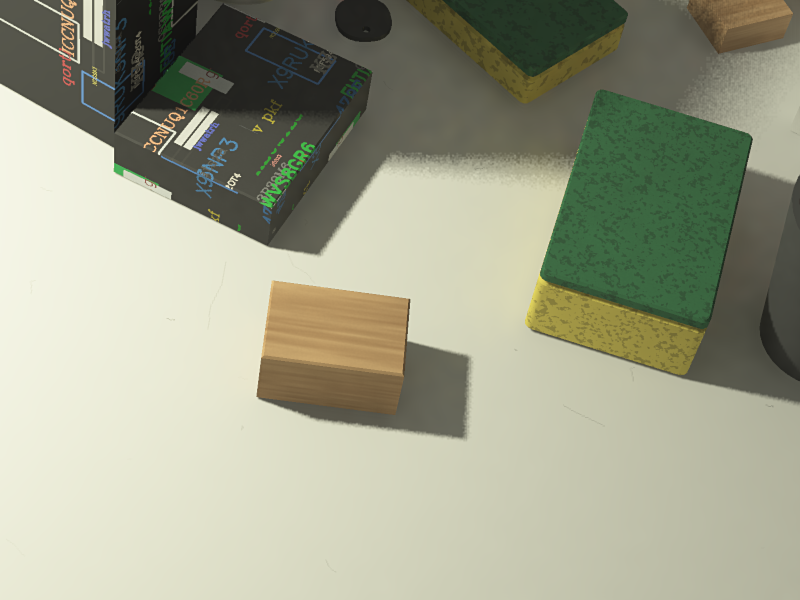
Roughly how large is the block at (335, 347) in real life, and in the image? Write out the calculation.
True size ≈ 5.6 cm
Endpoints: (264, 338), (405, 357)
Size in pixels = √((405 - 264)² + (357 - 338)²) = 142 px
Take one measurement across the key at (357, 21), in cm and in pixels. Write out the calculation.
True size ≈ 2.7 cm
Endpoints: (335, 21), (391, 21)
Size in pixels = 391 - 335 = 56 px
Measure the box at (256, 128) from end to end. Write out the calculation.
True size ≈ 8.1 cm
Endpoints: (158, 80), (327, 162)
Size in pixels = √((327 - 158)² + (162 - 80)²) = 188 px
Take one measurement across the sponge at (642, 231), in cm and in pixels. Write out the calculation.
True size ≈ 7.1 cm
Endpoints: (560, 206), (725, 257)
Size in pixels = √((725 - 560)² + (257 - 206)²) = 173 px
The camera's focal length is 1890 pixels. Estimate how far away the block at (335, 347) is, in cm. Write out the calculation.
Depth = focal length × true size / size in pixels = 1890 × 5.6 / 142 = 74.5 cm
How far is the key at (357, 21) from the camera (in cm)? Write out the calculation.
Depth = focal length × true size / size in pixels = 1890 × 2.7 / 56 = 91.1 cm
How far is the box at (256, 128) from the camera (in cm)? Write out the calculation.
Depth = focal length × true size / size in pixels = 1890 × 8.1 / 188 = 81.4 cm
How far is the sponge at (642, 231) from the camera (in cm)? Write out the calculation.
Depth = focal length × true size / size in pixels = 1890 × 7.1 / 173 = 77.6 cm
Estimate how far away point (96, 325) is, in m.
0.766
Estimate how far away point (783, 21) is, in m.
0.908
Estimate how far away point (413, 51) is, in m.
0.881
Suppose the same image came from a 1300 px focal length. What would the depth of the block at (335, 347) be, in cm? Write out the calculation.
Depth = focal length × true size / size in pixels = 1300 × 5.6 / 142 = 51.3 cm
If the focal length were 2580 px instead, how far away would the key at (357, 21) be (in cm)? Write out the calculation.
Depth = focal length × true size / size in pixels = 2580 × 2.7 / 56 = 124.4 cm
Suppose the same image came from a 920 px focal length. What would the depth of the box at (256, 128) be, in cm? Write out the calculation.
Depth = focal length × true size / size in pixels = 920 × 8.1 / 188 = 39.6 cm
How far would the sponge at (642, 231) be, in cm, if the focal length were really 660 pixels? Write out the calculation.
Depth = focal length × true size / size in pixels = 660 × 7.1 / 173 = 27.1 cm
